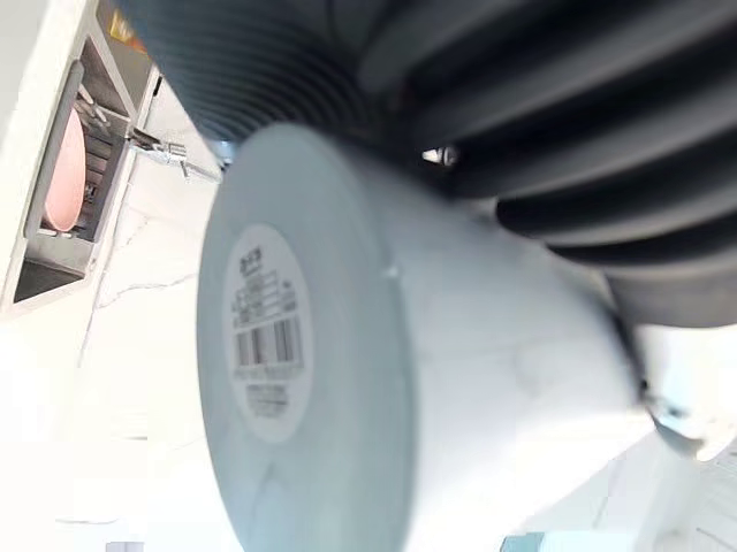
- the point at (160, 489) depth estimate: 0.97 meters
- depth at the point at (206, 336): 0.09 meters
- closer to camera (the point at (517, 116) vs the point at (663, 428)): the point at (517, 116)
- the point at (275, 487) camera distance: 0.07 meters
- the point at (217, 260) depth from viewpoint: 0.09 meters
- distance the point at (206, 336) to the point at (663, 428): 0.11 meters
